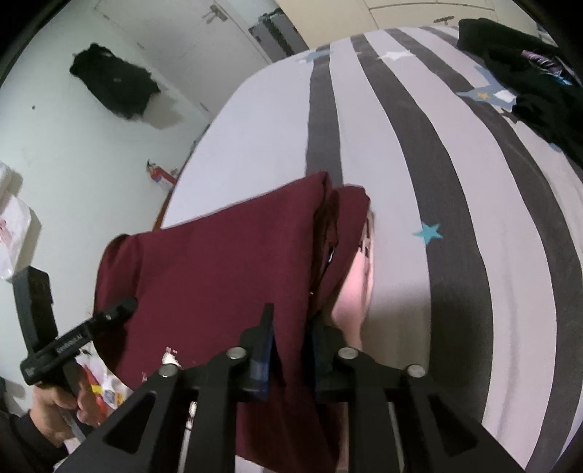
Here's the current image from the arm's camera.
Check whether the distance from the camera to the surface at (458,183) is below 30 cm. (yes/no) Yes.
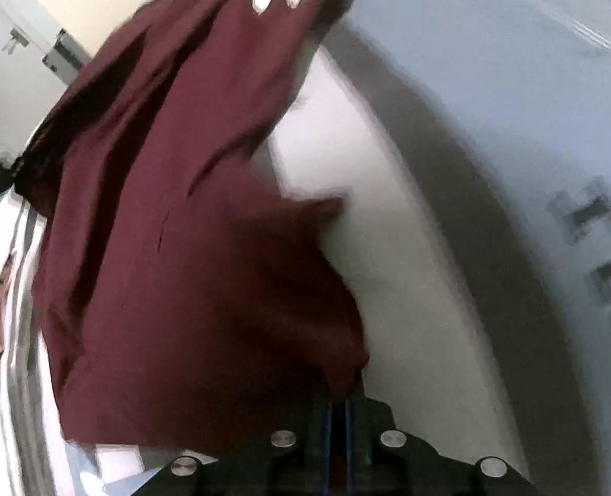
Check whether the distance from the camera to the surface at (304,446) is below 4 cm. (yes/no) No.
